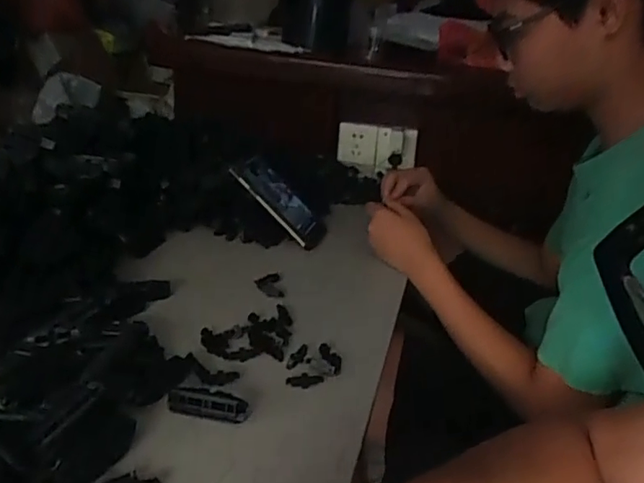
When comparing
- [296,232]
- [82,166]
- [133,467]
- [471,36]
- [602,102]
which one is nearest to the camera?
[133,467]

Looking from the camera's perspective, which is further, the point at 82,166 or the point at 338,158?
the point at 338,158

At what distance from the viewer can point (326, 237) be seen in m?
0.821

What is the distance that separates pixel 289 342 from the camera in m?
0.586

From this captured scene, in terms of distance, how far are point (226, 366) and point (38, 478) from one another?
0.186 metres

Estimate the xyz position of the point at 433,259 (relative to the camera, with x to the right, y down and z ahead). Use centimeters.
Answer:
(13.4, 2.1, 66.6)

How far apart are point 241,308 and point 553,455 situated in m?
0.360

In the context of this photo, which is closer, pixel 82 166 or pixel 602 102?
pixel 602 102

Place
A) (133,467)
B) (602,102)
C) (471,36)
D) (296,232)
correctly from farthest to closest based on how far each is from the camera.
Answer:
(471,36)
(296,232)
(602,102)
(133,467)

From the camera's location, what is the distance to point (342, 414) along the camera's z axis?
0.502m

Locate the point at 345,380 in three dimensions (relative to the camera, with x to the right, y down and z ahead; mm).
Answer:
(23, 137, 544)

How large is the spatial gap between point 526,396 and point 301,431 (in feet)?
0.872

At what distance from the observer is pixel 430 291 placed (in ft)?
2.229

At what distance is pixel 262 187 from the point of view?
787mm

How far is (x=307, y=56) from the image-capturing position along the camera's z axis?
1.140 metres

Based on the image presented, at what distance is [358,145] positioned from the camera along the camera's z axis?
1187 millimetres

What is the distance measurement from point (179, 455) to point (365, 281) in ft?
1.073

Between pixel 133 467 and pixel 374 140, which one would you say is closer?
pixel 133 467

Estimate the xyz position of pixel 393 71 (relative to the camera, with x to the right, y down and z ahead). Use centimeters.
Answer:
(14.3, -34.2, 111.0)

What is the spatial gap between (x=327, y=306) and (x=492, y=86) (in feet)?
2.595

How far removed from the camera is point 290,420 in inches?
19.28

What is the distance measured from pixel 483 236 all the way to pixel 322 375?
0.470m

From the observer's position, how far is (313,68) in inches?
46.24
